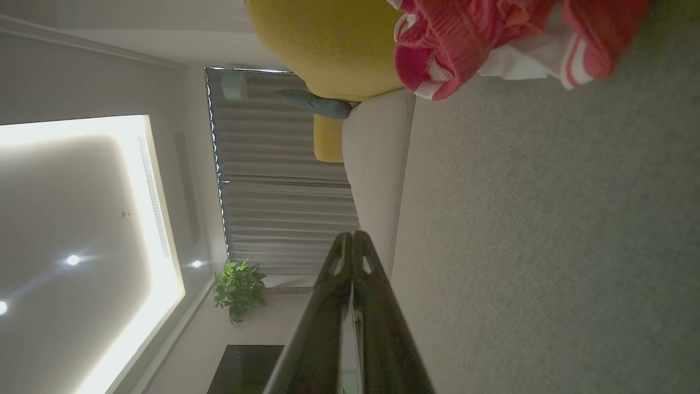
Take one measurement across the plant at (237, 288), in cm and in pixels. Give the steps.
True size ≈ 67.6 cm
Edges: (216, 304), (259, 272)
Apparent size = sqrt((259 - 216)^2 + (304 - 272)^2) = 54 px
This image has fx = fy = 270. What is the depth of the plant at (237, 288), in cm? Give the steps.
Distance = focal length * true size / apparent size = 270 * 67.6 / 54 = 338.0 cm
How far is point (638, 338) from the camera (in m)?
0.10
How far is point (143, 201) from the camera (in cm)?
269.3
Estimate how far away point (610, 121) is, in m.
0.11
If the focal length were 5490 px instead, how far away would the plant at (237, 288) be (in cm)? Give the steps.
Distance = focal length * true size / apparent size = 5490 * 67.6 / 54 = 6872.7 cm
